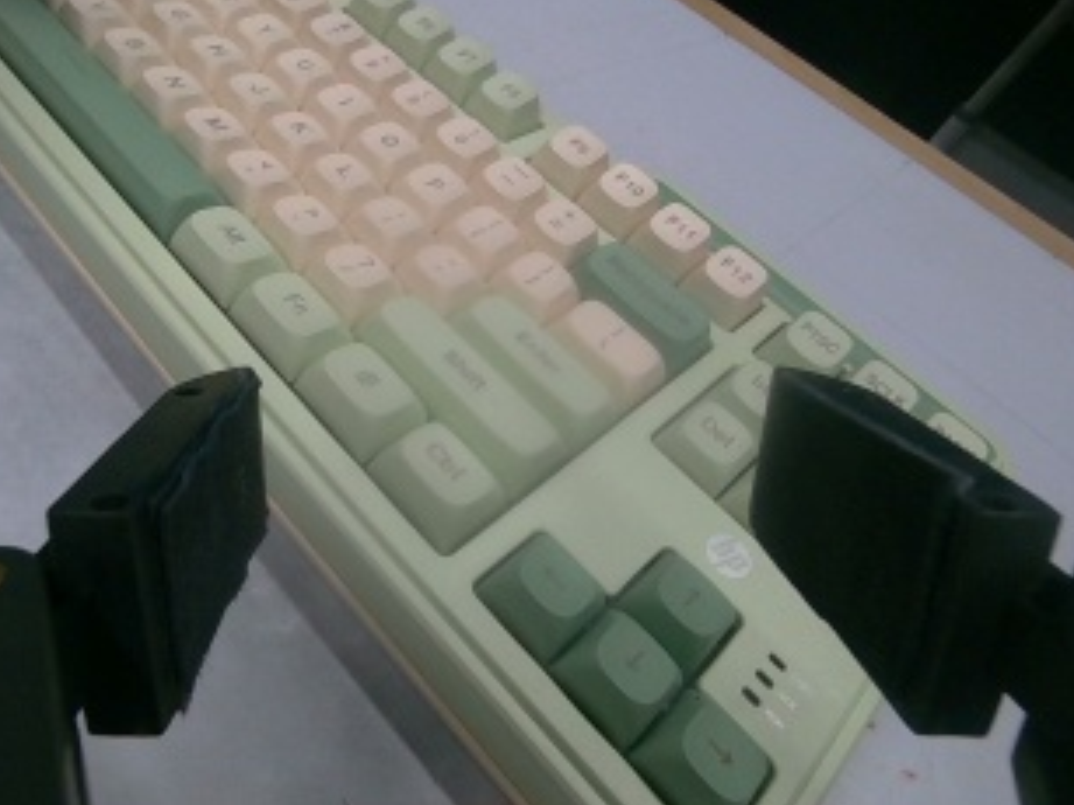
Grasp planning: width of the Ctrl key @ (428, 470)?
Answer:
2.2 centimetres
